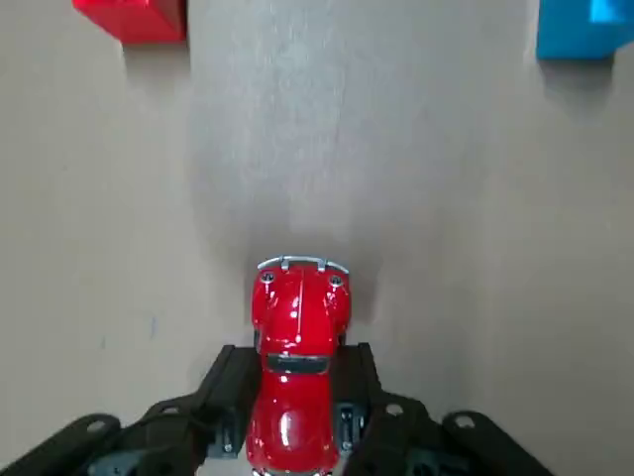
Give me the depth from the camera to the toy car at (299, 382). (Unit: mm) That's 138 mm.
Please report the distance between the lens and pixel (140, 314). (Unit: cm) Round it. Approximately 20 cm.
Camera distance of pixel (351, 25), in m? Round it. Somewhere near 0.18 m.
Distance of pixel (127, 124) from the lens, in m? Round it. Close to 0.19 m.
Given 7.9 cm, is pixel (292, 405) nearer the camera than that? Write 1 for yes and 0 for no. 0
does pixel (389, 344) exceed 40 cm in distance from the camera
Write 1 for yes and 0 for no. 0
